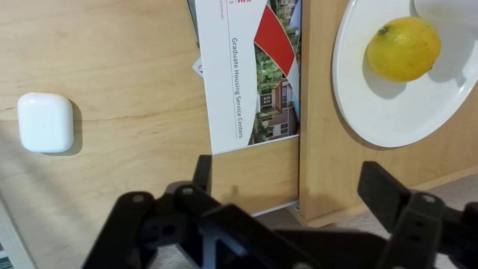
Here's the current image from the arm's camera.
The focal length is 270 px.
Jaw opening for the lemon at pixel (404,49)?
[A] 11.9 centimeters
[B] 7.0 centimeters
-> [B]
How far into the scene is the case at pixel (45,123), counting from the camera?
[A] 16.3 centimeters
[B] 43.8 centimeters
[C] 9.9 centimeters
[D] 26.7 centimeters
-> [D]
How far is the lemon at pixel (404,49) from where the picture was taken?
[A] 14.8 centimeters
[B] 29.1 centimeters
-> [B]
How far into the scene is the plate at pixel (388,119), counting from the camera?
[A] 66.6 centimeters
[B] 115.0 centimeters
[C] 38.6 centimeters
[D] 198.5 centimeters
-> [C]
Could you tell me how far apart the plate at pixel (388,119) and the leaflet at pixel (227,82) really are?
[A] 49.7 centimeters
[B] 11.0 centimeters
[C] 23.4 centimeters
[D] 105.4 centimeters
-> [C]
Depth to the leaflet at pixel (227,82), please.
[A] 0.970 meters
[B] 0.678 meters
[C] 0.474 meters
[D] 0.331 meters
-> [D]
